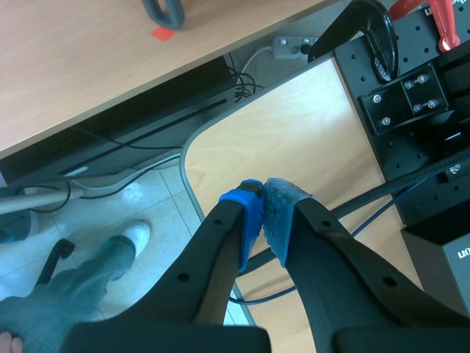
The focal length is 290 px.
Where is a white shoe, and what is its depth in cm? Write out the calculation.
Location: (137, 232)
Edges: (132, 224), (145, 246)
Apparent size = √((145 − 132)² + (246 − 224)²) = 26 px
Actual size ≈ 9.5 cm
Distance from the camera = focal length × actual size ÷ apparent size = 290 × 9.5 ÷ 26 = 106.0 cm
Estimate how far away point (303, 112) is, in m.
0.371
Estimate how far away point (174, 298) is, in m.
0.062
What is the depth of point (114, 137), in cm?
53.4
